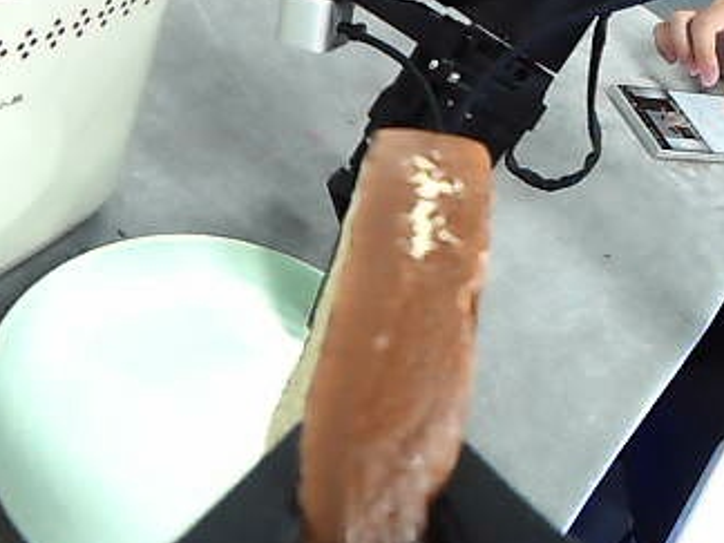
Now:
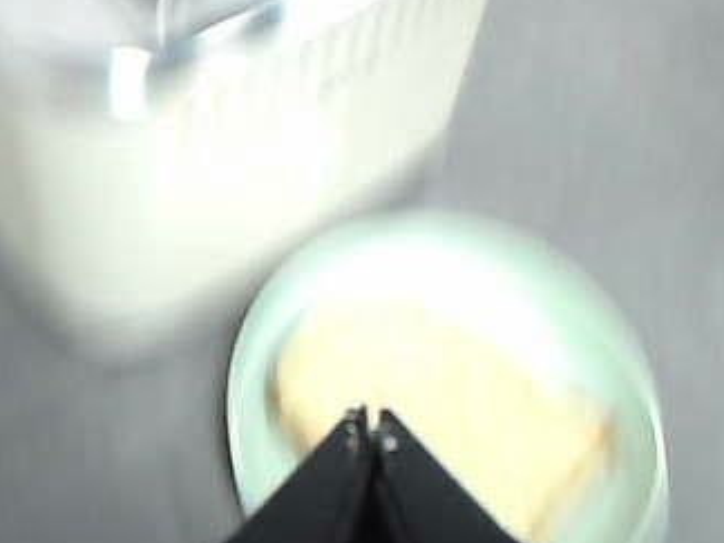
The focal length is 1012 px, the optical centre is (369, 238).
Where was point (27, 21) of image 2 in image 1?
out of view
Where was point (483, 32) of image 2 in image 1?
[143, 117]
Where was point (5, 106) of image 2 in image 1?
out of view
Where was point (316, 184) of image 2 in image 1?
out of view
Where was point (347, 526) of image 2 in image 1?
on the gripper
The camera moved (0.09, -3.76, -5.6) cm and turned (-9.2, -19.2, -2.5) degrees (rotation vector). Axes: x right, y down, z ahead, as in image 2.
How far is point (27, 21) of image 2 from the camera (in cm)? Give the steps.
Same point in image 1: out of view, so can't triangulate
Depth ≈ 35.1 cm
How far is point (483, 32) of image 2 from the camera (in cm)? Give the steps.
Same point in image 1: (143, 117)
Lens distortion: small
Without the rotation = (143, 117) rotated by (9.2, 19.2, 2.5) degrees = (494, -53)
Parallax in y = -53 - 32 = -85 px
Pixels from centre = -53 - 238 = -291 px
Depth = (focal length · move down - pixels from centre · move ahead) / parallax = (1012 · (-3.76) - (-291) · (-5.6)) / (-85) = (-3805.12 - 1629.6) / (-85) = -5434.72 / (-85) = 63.9 cm
